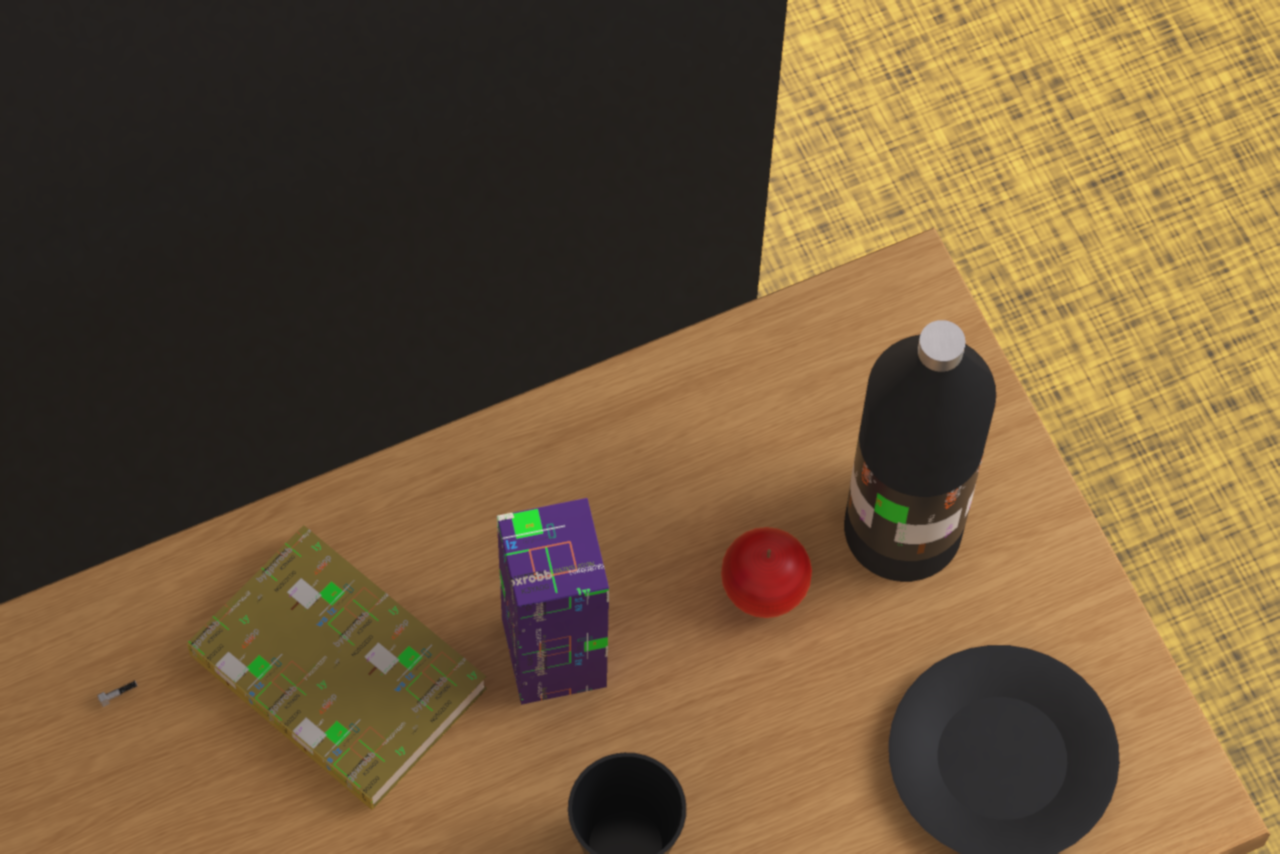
Query: how far away is the bolt near (115, 693) from the camera in this shot
Result: about 2.6 m
Query: In this picture, how far from the camera is the surface at (110, 567)?
Result: about 2.6 m
Query: Compute the depth of the box near (554, 600) in camera coordinates.
Result: about 2.4 m
Query: Estimate the camera's range to the plate near (1004, 752).
Result: about 2.6 m
Query: Q: distance between the bolt near (115, 693) and the plate near (1004, 752)?
Result: about 0.6 m
